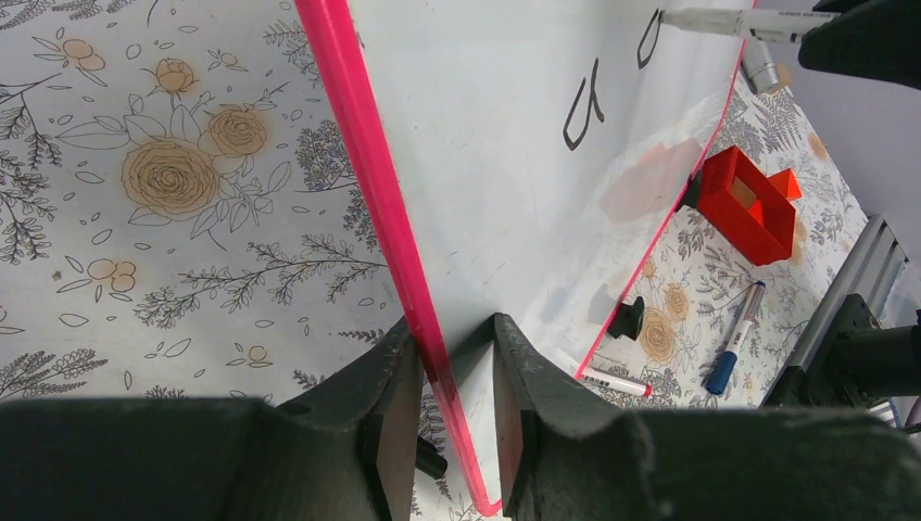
To set a cup down as far from the white marker near x=772, y=26 as possible, which side of the image should it go on, left or right?
A. right
B. left
Answer: B
If a cover slid in from the right edge of the image, would the white marker near x=772, y=26 be hidden before or after the small black stroke near x=593, y=97?
A. after
B. before
Answer: B
